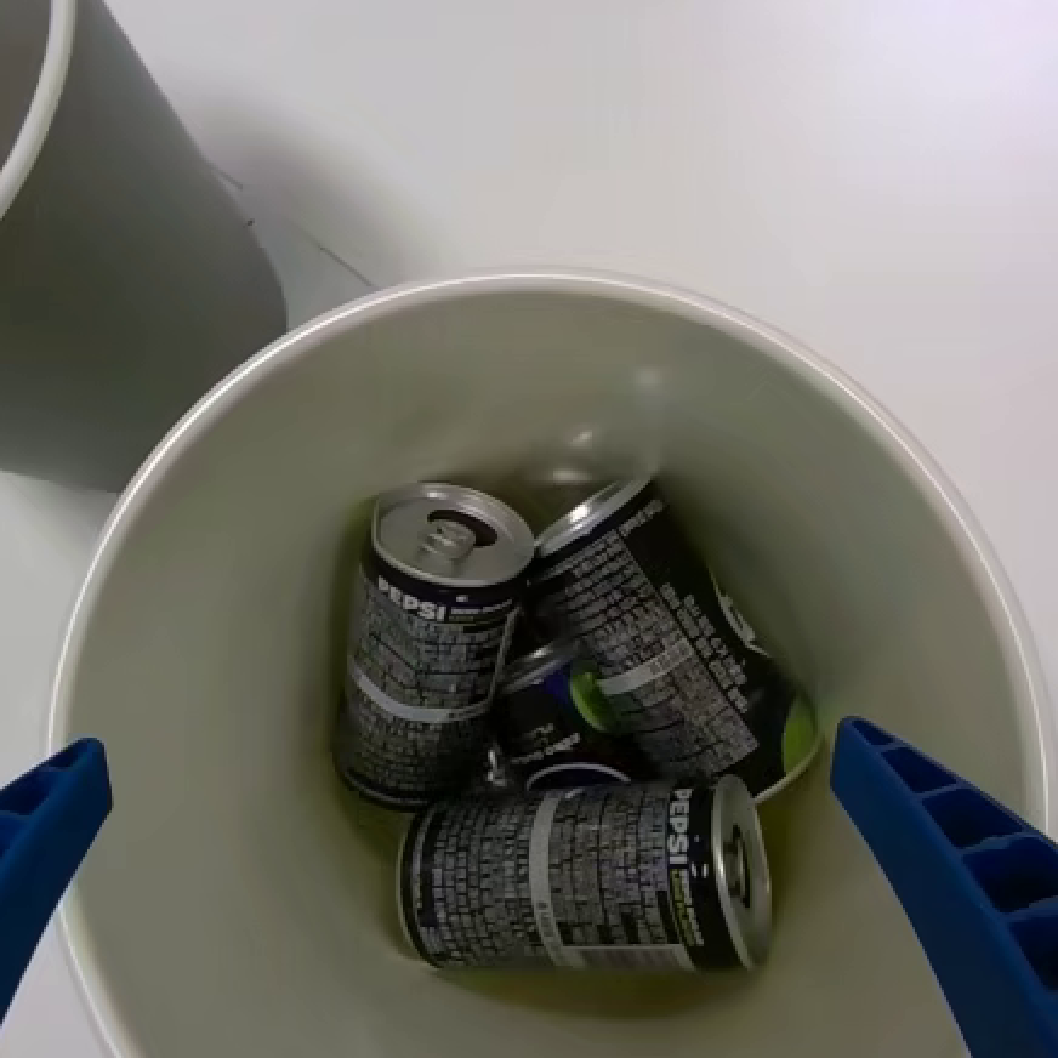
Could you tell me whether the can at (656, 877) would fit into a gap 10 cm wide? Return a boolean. true
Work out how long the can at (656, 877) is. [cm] 11.3 cm
